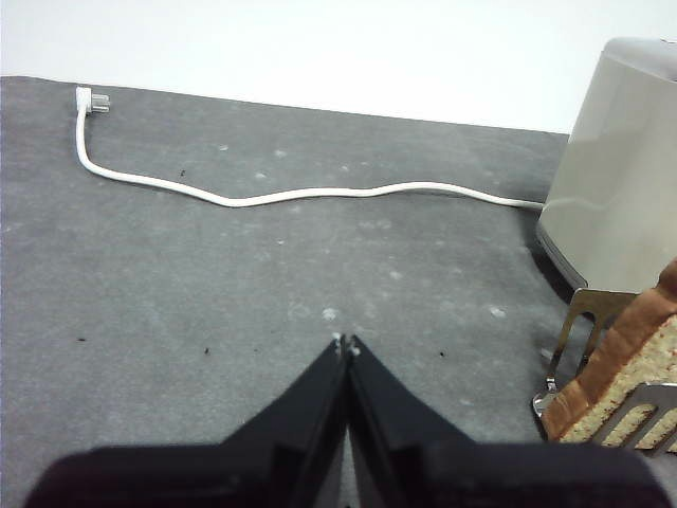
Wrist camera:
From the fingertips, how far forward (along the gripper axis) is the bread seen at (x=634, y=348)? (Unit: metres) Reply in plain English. Along where the gripper points, the separation between its tips and the bread seen at (x=634, y=348) is 0.057 m.
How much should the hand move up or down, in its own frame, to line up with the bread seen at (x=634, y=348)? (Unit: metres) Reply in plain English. The up/down offset of the bread seen at (x=634, y=348) from the tool axis, in the gripper's own frame, is 0.034 m down.
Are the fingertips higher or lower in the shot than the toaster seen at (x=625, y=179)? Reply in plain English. In the shot, the fingertips appear lower than the toaster seen at (x=625, y=179).
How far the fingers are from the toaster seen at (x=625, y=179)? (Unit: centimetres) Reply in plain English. The gap from the gripper tips to the toaster seen at (x=625, y=179) is around 26.7 cm.
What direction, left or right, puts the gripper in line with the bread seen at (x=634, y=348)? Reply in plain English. Compared with the jaws, the bread seen at (x=634, y=348) is off to the right.
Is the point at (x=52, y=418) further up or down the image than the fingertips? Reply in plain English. In the image, the point at (x=52, y=418) appears further down.
